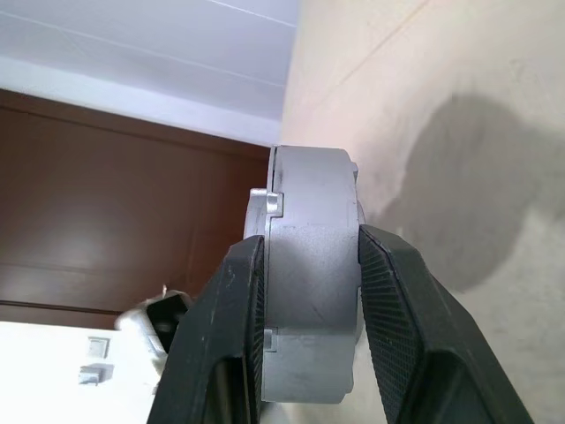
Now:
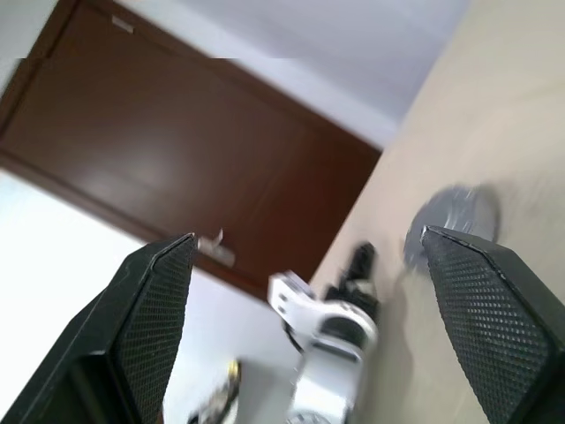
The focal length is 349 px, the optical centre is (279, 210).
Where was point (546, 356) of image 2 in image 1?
on the gripper
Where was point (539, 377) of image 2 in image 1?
on the gripper
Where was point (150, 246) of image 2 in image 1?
on the gripper
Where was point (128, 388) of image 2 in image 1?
on the gripper
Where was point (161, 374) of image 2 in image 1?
on the gripper
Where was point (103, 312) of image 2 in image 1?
on the gripper
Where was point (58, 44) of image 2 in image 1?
out of view
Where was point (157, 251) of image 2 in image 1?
on the gripper
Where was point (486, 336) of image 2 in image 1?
on the gripper
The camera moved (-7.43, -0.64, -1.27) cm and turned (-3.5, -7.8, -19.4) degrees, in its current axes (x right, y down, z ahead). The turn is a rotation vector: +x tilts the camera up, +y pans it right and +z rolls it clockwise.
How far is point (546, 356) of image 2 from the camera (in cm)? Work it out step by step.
In image 1: it moves with the camera, so can't triangulate
Depth by eye: about 5.7 cm
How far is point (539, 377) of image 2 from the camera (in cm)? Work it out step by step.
In image 1: it moves with the camera, so can't triangulate
Depth by eye: about 5.8 cm
